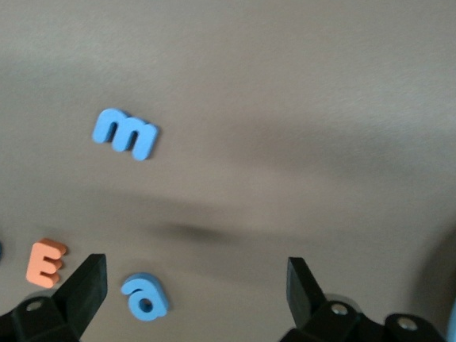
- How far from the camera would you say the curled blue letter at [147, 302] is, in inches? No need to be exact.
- 9 inches
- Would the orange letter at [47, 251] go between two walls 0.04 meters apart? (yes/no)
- yes
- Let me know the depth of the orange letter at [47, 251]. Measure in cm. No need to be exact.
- 21 centimeters
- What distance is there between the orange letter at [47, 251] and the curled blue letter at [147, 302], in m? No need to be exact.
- 0.08 meters
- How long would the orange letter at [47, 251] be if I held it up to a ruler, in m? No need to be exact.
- 0.03 meters
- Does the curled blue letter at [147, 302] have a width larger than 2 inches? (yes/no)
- no
